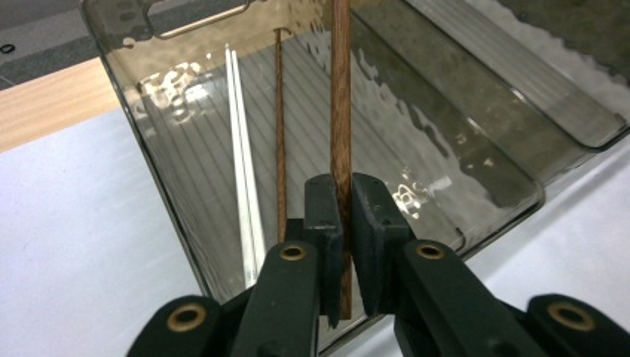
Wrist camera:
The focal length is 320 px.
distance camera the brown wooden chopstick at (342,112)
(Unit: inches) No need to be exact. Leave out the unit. 4
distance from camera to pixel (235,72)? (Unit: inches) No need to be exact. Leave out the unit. 11
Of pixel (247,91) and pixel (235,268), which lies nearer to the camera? pixel (235,268)
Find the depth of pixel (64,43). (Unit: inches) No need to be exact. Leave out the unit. 50
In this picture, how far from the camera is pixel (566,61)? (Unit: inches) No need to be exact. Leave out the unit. 11
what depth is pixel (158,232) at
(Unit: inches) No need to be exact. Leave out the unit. 9
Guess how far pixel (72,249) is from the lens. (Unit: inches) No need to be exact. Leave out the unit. 8
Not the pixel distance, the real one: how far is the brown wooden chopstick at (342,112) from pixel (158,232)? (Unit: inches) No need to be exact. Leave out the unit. 7
